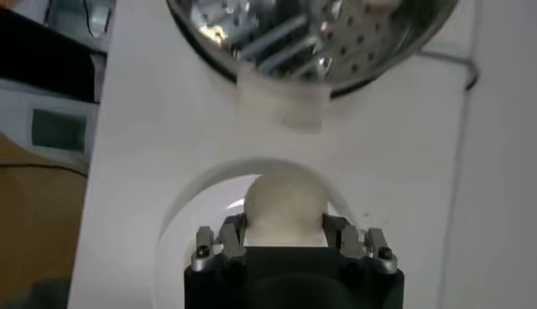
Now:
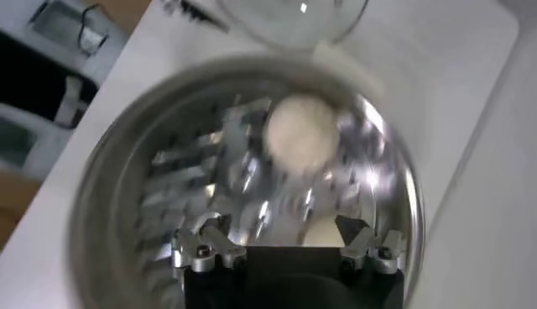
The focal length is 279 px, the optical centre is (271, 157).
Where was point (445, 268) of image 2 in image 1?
[508, 44]
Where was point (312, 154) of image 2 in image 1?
out of view
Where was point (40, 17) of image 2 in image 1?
[51, 20]
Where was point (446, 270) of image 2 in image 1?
[510, 46]
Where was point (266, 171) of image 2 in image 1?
out of view
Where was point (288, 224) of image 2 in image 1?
out of view
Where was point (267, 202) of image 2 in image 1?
out of view
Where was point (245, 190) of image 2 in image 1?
out of view
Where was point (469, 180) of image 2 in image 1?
out of view
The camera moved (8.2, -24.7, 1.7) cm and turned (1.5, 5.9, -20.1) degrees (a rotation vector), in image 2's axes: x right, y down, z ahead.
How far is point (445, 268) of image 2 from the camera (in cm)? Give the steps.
Match in image 1: (508, 44)
Lens distortion: small
Corrected for the turn = (508, 44) rotated by (-1.5, -5.9, 20.1) degrees = (482, 137)
Shift in y = 137 - 268 = -131 px
Pixels from centre = 137 - 157 = -20 px
Depth = (focal length * move down - pixels from centre * move ahead) / shift = (279 * (-24.7) - (-20) * 1.7) / (-131) = (-6891.3 - (-34)) / (-131) = -6857.3 / (-131) = 52.3 cm
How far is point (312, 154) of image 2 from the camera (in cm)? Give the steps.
Match in image 1: out of view, so can't triangulate
Estimated depth ~ 27.4 cm
